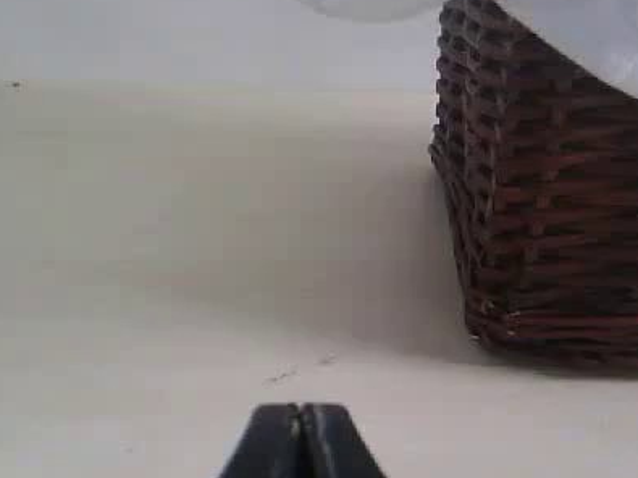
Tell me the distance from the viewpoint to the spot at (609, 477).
13.2 inches.
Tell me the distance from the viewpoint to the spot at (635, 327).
14.5 inches.
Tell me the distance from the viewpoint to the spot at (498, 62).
13.4 inches.
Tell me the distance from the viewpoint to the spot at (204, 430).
13.8 inches.
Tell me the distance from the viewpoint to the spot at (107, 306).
16.7 inches.
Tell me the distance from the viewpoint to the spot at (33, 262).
17.9 inches.
